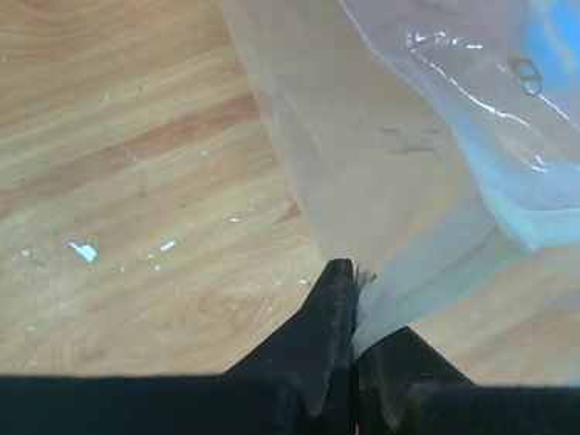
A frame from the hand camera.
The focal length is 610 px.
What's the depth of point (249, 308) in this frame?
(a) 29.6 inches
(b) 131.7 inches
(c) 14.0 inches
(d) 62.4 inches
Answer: c
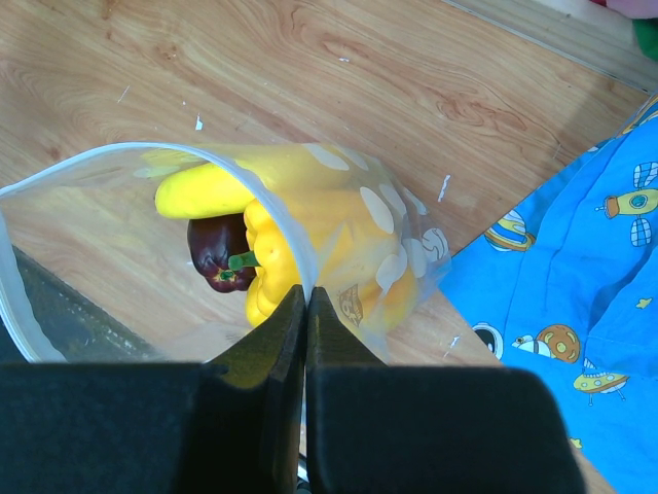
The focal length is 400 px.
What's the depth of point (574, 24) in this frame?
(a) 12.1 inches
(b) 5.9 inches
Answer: a
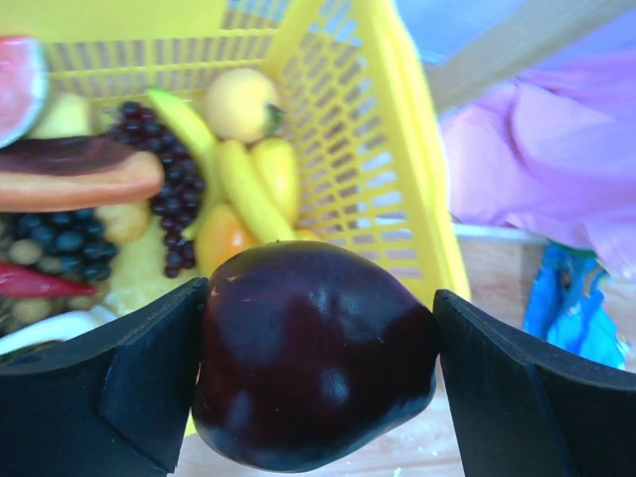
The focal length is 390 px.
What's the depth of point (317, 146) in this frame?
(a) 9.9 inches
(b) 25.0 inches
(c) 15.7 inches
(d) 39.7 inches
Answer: c
